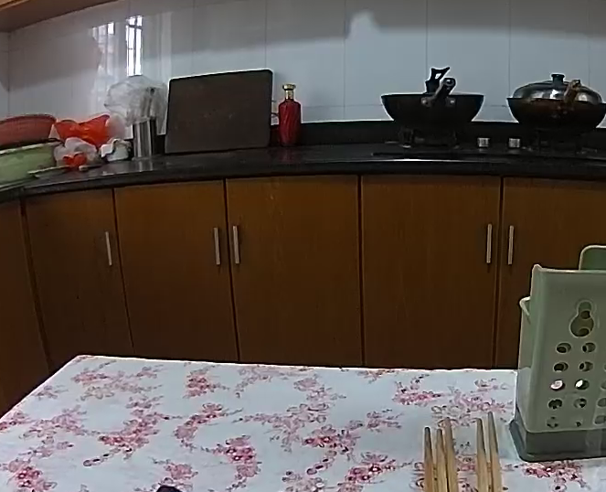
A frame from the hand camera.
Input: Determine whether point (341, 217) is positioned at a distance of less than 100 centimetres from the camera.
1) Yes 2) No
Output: 2)
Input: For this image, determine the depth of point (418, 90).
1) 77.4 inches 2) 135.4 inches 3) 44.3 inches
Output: 1)
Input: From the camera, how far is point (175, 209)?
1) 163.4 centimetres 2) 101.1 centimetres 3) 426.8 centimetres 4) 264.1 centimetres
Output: 1)
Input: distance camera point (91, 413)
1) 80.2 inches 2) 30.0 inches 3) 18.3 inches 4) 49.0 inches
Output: 3)
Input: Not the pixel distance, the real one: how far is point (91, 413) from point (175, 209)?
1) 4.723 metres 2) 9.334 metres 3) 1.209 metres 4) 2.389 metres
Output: 3)
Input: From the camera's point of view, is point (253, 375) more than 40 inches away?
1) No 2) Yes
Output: 1)
